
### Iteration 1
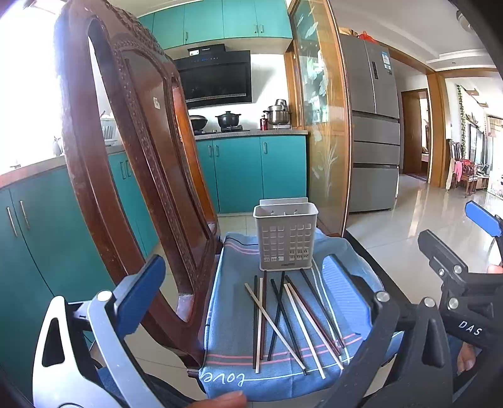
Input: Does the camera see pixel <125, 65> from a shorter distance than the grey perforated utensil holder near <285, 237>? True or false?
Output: True.
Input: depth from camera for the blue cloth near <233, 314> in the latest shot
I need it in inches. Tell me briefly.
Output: I'd estimate 12.9 in.

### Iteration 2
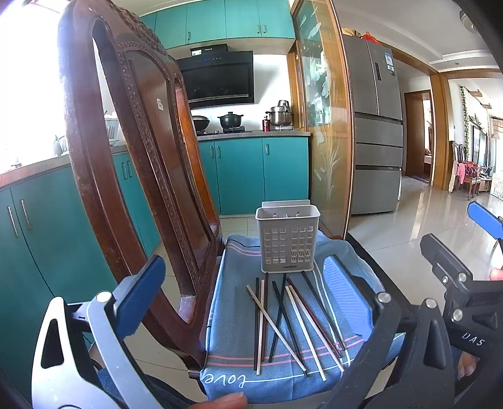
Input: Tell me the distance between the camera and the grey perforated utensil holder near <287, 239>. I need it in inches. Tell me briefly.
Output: Maybe 16.8 in.
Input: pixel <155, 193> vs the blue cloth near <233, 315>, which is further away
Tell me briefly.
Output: The blue cloth near <233, 315>, I'd say.
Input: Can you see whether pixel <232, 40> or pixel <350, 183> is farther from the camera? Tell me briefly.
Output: Pixel <232, 40>.
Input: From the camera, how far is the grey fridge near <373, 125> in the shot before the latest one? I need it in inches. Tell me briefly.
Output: It's about 54.4 in away.
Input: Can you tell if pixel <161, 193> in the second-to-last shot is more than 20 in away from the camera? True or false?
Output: False.
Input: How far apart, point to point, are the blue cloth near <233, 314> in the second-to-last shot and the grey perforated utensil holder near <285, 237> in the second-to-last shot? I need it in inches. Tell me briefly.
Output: My estimate is 7.9 in.
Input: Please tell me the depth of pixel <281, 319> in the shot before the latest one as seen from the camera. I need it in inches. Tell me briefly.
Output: That's 12.2 in.
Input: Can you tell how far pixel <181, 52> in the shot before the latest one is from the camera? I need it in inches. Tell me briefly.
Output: Looks like 59.6 in.
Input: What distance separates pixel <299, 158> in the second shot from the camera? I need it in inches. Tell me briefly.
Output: Around 65.9 in.
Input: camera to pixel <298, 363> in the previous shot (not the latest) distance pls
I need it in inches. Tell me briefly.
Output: Its depth is about 8.3 in.
